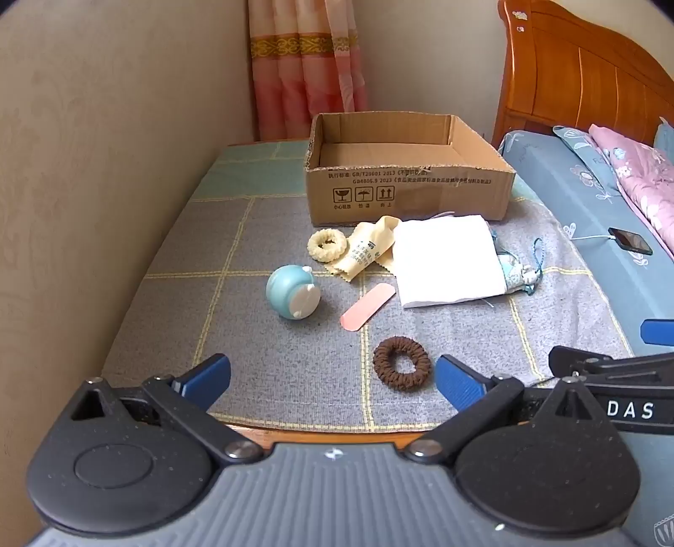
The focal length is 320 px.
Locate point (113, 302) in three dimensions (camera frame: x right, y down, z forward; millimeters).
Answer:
(-242, 22, 284)

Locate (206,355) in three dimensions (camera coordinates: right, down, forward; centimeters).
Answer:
(-11.1, 6.5, 25.6)

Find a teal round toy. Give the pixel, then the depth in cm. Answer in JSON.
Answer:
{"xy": [292, 292], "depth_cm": 25.2}

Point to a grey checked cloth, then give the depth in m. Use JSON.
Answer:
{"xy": [269, 378], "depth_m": 0.240}

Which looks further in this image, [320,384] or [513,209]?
[513,209]

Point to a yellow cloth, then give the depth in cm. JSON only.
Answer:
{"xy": [366, 253], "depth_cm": 30.2}

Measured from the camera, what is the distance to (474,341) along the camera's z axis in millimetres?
255

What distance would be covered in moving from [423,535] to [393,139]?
580mm

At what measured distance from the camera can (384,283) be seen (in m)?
0.31

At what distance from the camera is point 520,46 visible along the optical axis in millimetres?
767

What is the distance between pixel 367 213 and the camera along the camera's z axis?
0.36 metres

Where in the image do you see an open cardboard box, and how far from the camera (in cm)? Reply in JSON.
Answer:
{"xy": [404, 184], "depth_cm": 33.1}

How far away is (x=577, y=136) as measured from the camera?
2.715 feet

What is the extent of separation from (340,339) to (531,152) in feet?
3.35

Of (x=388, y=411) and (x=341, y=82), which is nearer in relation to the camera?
(x=388, y=411)

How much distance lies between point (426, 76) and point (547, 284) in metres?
1.14

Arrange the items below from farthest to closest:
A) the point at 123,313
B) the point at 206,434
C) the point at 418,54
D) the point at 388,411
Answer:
the point at 418,54 → the point at 123,313 → the point at 388,411 → the point at 206,434

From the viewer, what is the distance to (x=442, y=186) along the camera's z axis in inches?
13.01

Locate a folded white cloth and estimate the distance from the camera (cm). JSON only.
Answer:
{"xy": [446, 265], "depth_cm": 29.2}

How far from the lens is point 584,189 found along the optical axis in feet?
2.26

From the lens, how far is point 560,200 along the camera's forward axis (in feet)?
2.37

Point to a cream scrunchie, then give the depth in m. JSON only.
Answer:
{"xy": [327, 245], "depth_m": 0.344}

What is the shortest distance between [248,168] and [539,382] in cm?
50.8
